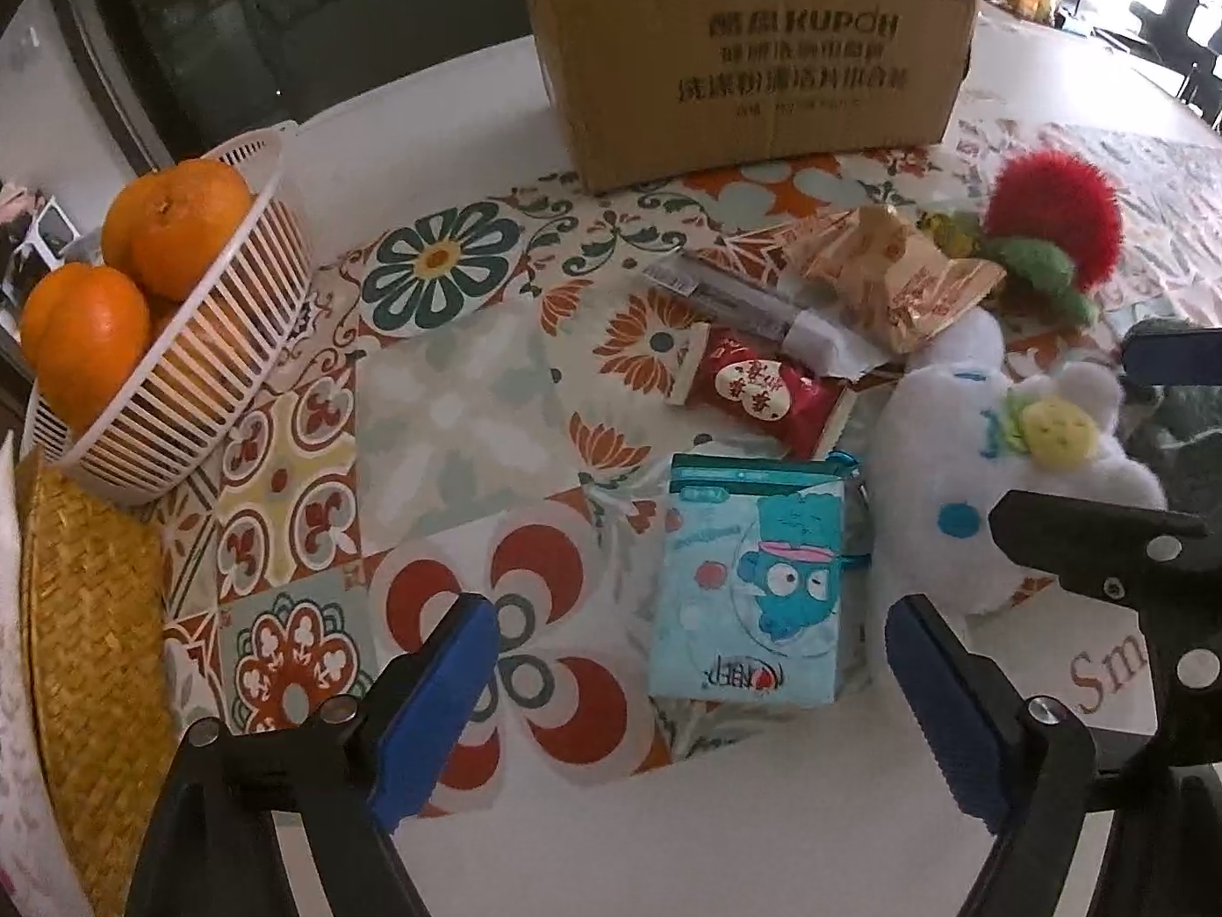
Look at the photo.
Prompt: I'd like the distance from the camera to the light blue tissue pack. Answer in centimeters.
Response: Around 14.4 centimeters.

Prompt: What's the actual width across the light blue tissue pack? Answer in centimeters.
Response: Around 5.1 centimeters.

